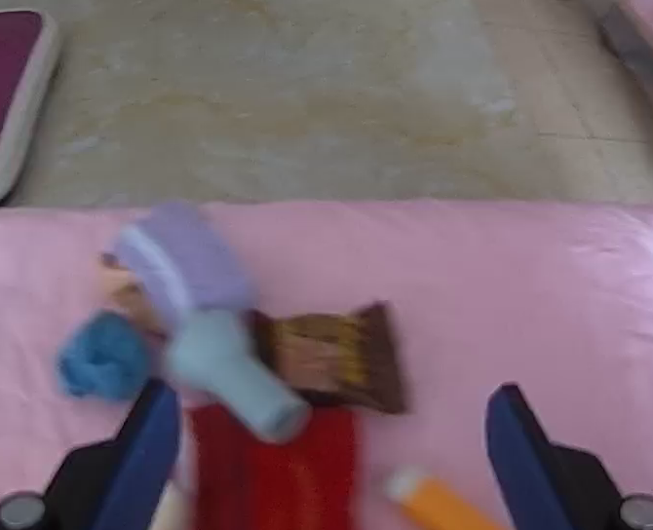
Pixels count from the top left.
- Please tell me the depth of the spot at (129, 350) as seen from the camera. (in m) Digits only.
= 0.21
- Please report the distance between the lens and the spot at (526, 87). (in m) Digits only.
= 1.60
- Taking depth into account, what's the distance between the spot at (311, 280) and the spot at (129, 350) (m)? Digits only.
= 0.09
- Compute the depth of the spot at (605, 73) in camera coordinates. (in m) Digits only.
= 1.71
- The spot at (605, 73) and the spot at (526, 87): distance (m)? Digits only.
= 0.35
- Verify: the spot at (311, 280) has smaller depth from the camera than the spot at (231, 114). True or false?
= true
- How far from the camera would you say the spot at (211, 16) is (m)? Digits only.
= 1.59
